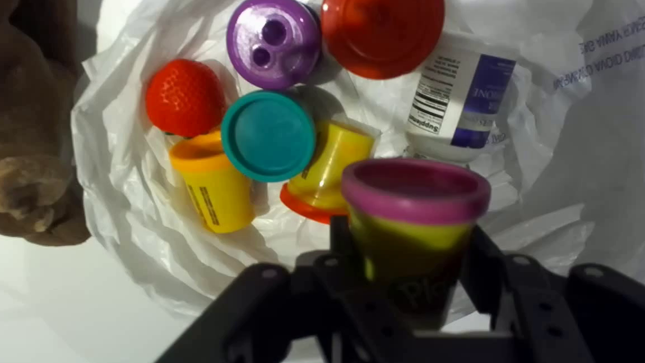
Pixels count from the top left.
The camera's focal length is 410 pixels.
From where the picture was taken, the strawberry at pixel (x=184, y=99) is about 231 millimeters away.
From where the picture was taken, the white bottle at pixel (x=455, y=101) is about 212 millimeters away.
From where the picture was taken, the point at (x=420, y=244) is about 130 millimeters away.
